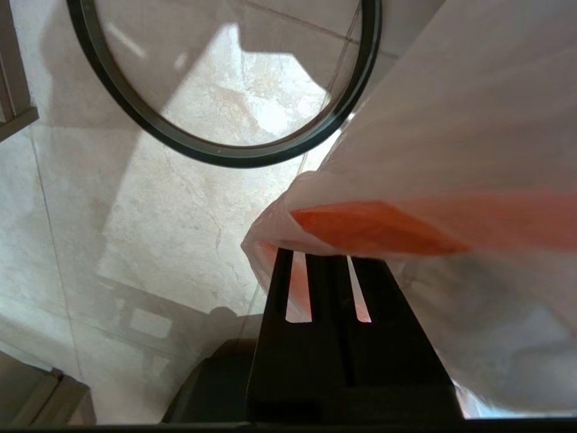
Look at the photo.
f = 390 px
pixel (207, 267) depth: 526 millimetres
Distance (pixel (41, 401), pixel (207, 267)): 608 millimetres
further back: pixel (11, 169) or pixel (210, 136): pixel (11, 169)
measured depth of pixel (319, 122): 371 millimetres
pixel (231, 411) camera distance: 478 millimetres
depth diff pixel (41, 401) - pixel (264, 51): 454 millimetres
